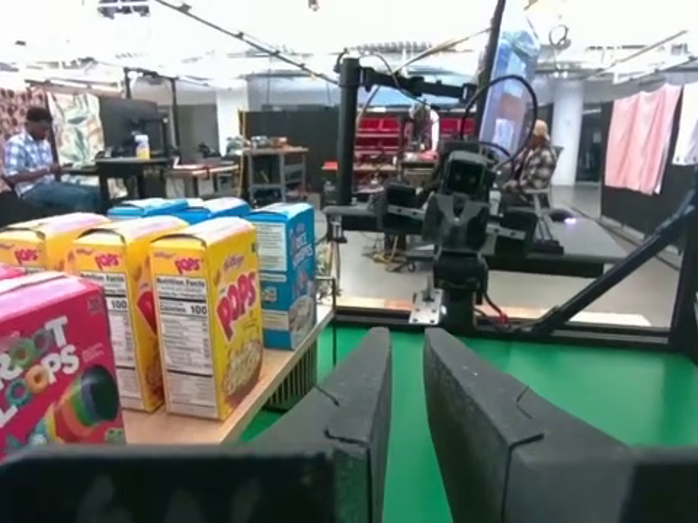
Input: Work out how much the end effector should move sideways and vertically to point at the shelf board located at (159, 427). In inches, please. Positive means right and down.
Output: (-5.7, +5.8)
Input: What lateral offset separates the blue cereal box located at (284, 220) from the gripper's fingertips (inches)? Count right as positive.
Output: -3.0
Input: Say how far the tool tip is from the red cereal box located at (6, 387). In inches, please.
Output: 6.2
